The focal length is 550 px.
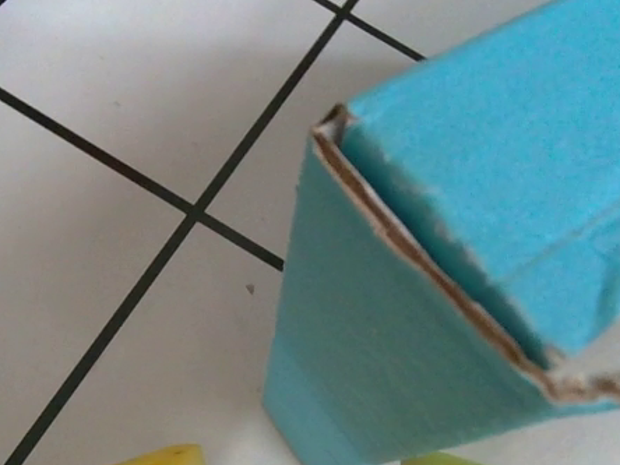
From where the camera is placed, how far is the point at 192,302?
166 mm

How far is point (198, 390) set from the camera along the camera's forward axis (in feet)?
0.513

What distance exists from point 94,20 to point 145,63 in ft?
0.082

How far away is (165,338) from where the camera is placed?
160 millimetres

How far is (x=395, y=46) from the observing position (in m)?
0.215

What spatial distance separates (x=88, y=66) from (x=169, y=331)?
0.096 meters

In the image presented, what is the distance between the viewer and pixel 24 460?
0.465 feet

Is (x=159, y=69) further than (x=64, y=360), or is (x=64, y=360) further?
(x=159, y=69)

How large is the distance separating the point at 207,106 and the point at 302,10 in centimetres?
5.6

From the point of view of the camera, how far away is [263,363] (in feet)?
0.533

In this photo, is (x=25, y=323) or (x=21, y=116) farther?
(x=21, y=116)

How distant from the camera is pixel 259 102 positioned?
7.70 inches

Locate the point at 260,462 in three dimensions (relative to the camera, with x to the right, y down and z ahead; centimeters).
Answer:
(-1.4, 6.5, 15.2)

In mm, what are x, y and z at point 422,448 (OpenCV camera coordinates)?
(15, 29, 73)

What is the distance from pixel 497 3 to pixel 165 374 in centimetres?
19.4

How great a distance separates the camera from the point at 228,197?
18.1cm

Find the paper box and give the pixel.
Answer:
(409, 341)
